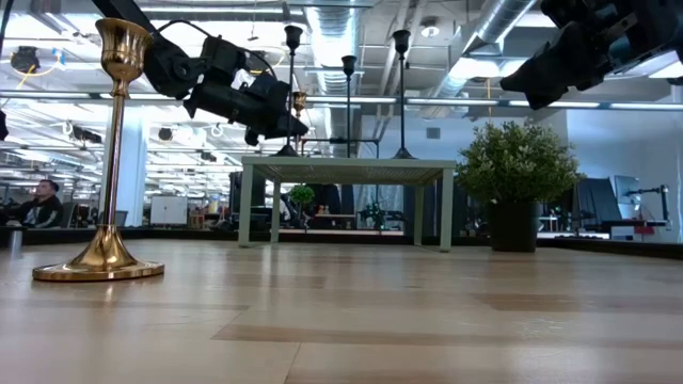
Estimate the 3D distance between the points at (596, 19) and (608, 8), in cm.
1.5
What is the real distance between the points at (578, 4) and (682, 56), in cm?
13.9
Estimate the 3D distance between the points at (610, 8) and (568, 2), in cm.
4.0
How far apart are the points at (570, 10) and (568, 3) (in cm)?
0.7
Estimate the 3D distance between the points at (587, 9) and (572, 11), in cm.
1.7
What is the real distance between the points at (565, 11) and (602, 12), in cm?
4.1
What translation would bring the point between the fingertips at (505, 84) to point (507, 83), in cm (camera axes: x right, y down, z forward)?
0.0, 0.0, -0.4
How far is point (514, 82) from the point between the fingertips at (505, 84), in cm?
0.9
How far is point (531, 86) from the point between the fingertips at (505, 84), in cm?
2.5
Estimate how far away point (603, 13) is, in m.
0.339
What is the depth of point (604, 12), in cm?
33.9
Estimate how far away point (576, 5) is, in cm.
35.8
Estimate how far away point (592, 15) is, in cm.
34.4
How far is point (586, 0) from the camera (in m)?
0.345
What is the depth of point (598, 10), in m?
0.347
